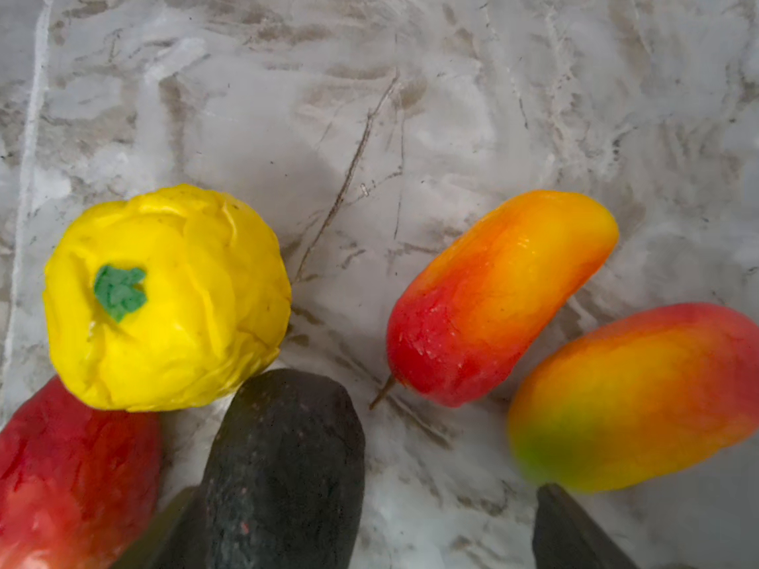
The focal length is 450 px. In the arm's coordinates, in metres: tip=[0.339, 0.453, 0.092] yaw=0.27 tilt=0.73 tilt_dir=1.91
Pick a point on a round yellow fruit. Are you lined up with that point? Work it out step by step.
Round yellow fruit: pixel (167, 296)
Spot straight below the gripper: (378, 456)
Offset right in the image ≈ -0.050 m
Offset up in the image ≈ 0.044 m
Image right, in the arm's axes = (cos(yaw), sin(yaw)) = (cos(0.27), sin(0.27)) = (0.964, 0.267)
Image up, in the arm's axes = (-sin(yaw), cos(yaw)) = (-0.267, 0.964)
Move = offset right × image right + offset up × image up = -0.050 × (0.964, 0.267) + 0.044 × (-0.267, 0.964) = (-0.060, 0.029) m
Goal = tip + move = (0.339, 0.453) + (-0.060, 0.029) = (0.279, 0.482) m
Distance to move = √((-0.060)² + 0.029²) = 0.067 m
Lined up (within 0.02 m)? 0.067 ≥ 0.02, so no
